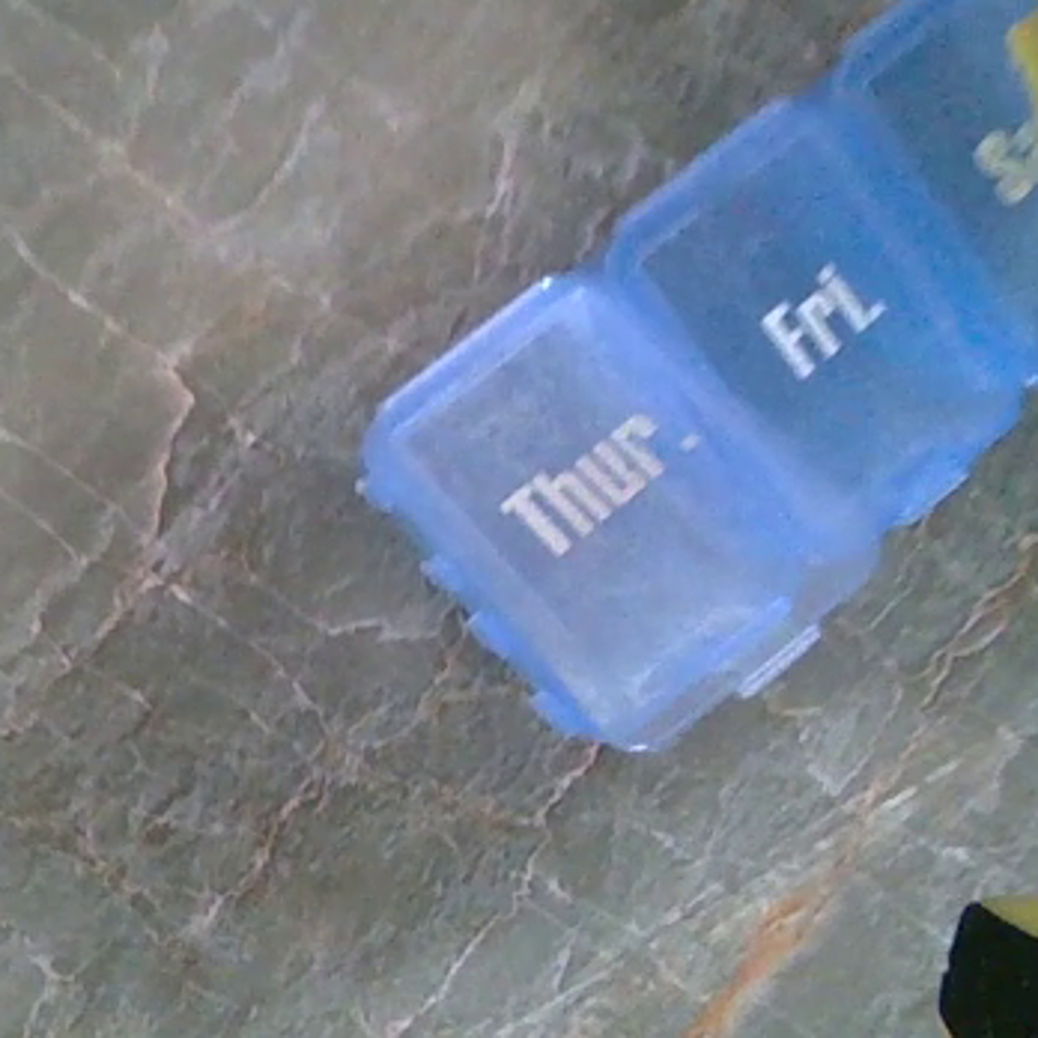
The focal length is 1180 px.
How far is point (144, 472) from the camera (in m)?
0.129
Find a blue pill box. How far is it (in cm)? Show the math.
Position in the image: (663, 463)
Opposite edges: (678, 178), (932, 506)
Span in pixels = √((932 - 678)² + (506 - 178)²) = 415 px
True span ≈ 4.1 cm
Distance from the camera = focal length × true span / span in pixels = 1180 × 4.1 / 415 = 11.7 cm
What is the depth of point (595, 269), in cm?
11.2
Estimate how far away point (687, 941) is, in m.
0.137
